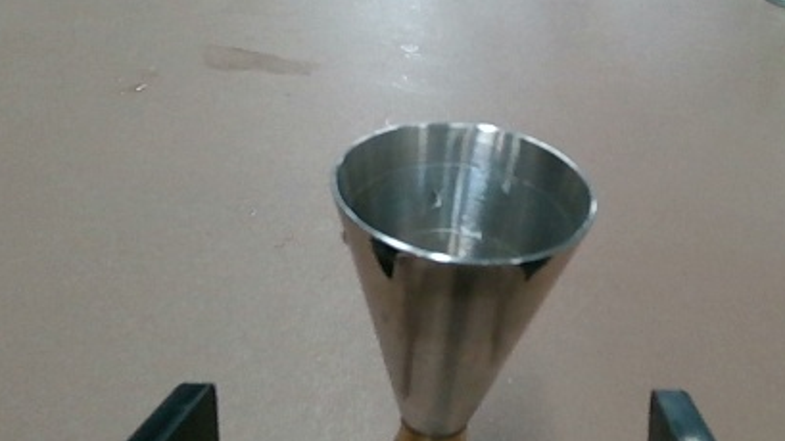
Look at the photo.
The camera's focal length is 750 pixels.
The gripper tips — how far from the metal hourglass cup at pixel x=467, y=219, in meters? ~0.048 m
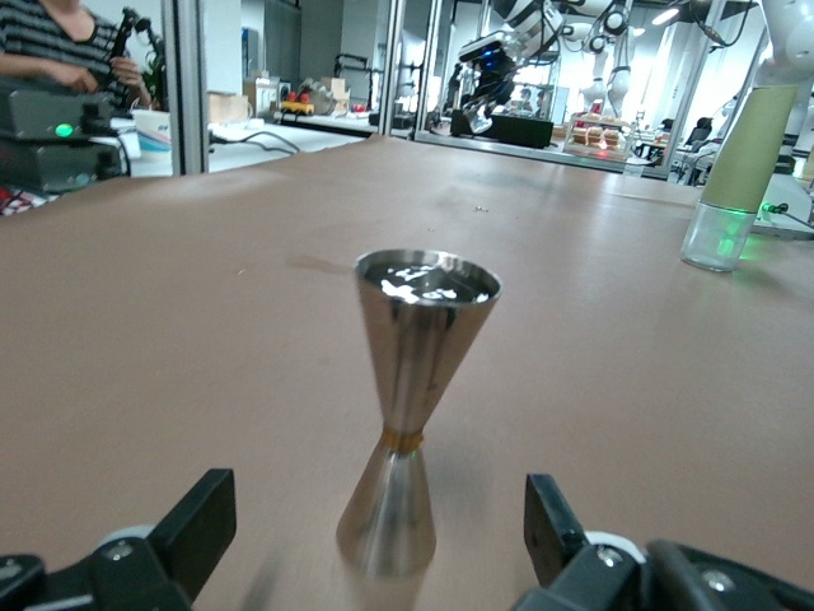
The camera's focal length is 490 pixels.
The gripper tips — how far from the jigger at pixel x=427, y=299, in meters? ~0.069 m
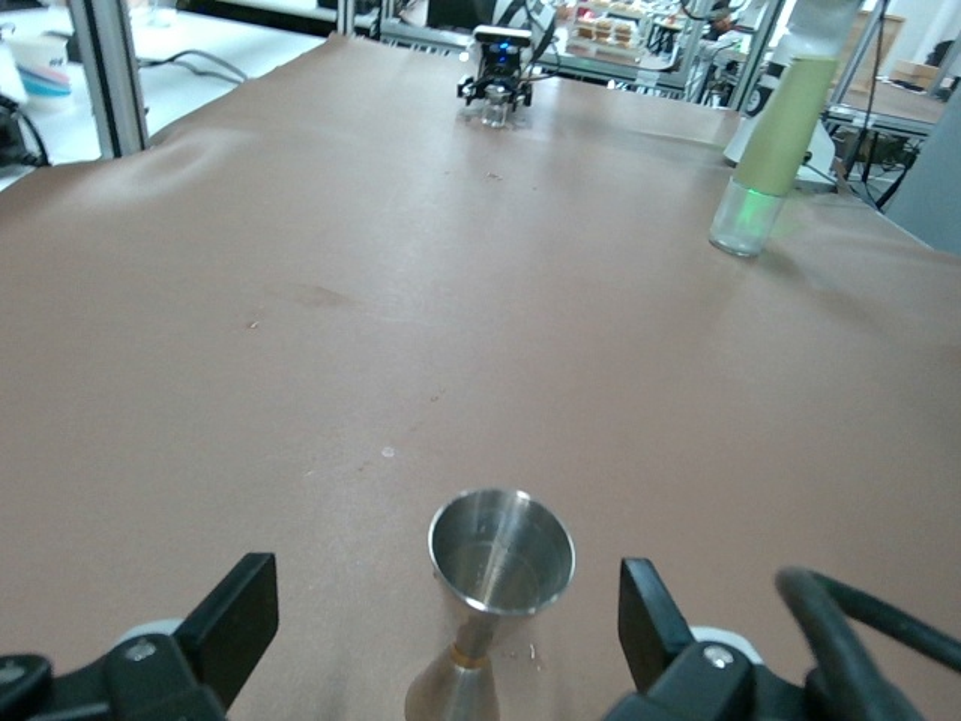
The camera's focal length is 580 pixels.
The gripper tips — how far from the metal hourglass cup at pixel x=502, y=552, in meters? ~0.050 m
